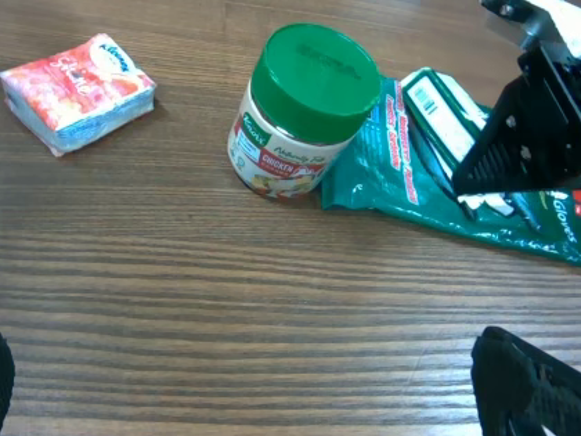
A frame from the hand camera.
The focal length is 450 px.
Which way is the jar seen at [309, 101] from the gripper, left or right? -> right
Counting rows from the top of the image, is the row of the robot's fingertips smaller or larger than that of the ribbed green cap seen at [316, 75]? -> larger
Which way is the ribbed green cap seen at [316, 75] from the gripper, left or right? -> right
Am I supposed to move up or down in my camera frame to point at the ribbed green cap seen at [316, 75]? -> up
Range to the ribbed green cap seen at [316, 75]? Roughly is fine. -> 23 cm
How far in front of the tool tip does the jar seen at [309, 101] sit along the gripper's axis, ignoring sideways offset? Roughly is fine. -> 15 cm
